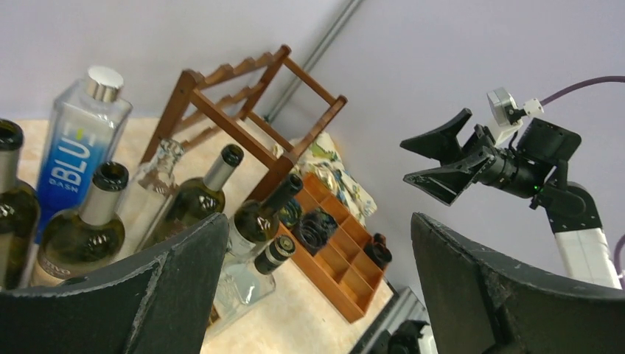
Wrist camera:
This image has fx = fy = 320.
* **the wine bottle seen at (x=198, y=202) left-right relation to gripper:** left
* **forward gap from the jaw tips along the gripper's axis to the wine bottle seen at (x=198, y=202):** 17.7 cm
